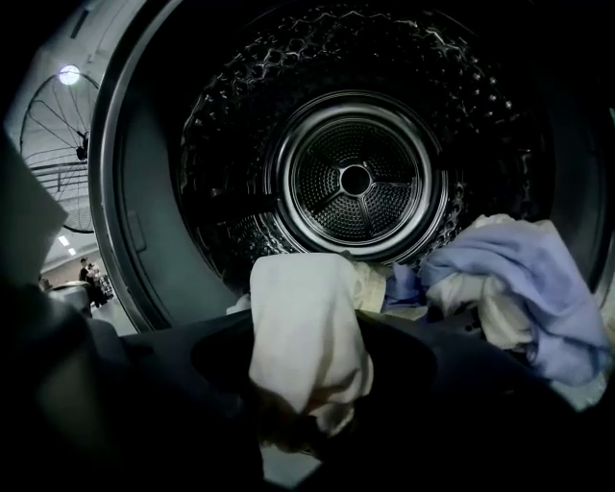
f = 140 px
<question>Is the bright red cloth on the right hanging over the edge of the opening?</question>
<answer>The cloth hanging over the edge on the right is bluish-purple, not bright red.</answer>
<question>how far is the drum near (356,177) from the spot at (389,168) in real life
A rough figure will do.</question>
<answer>11 cm.</answer>
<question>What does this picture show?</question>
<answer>It shows the open metal drum of a washing machine or dryer, with pale and bluish cloths at its opening and part of a room visible to the left.</answer>
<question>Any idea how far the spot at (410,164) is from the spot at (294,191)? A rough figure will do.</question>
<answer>39 cm.</answer>
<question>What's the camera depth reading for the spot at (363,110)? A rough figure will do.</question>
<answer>34 cm.</answer>
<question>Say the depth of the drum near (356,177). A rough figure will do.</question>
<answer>43 cm.</answer>
